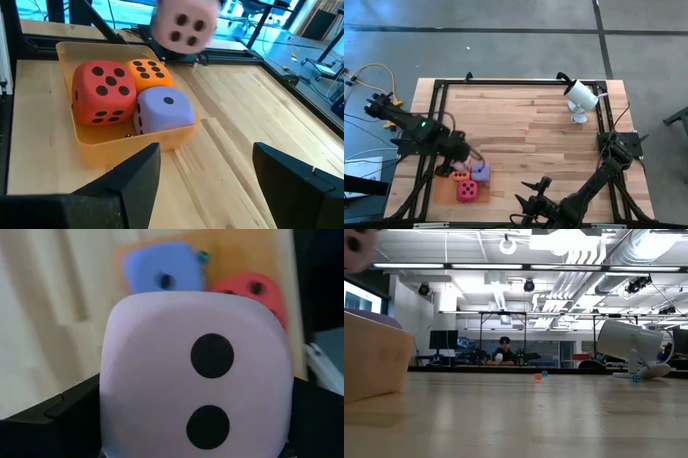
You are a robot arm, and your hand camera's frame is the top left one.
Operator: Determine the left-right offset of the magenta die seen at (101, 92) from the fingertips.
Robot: 14.0 centimetres to the left.
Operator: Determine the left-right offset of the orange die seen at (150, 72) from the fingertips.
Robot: 8.4 centimetres to the left.
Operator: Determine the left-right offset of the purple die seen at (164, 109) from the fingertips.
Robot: 5.2 centimetres to the left.
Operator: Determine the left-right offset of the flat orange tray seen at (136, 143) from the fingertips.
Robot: 8.8 centimetres to the left.
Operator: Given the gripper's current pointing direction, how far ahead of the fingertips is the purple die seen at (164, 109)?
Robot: Approx. 19.6 centimetres.
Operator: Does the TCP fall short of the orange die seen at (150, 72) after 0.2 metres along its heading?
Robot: Yep.
